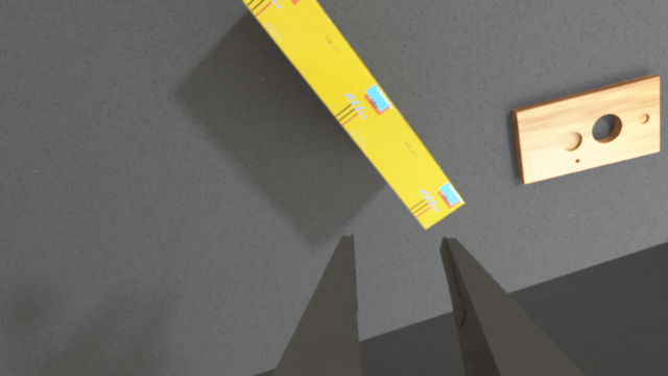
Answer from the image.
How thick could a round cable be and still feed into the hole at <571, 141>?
20 mm

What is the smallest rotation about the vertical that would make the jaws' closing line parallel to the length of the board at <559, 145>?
16 deg

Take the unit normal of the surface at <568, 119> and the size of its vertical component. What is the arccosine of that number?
0 deg

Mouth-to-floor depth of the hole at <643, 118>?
3 mm

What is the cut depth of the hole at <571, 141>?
5 mm

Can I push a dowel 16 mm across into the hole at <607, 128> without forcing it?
yep

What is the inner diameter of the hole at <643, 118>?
10 mm

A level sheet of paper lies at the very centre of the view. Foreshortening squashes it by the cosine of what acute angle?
22 deg

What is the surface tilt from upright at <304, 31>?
90 deg

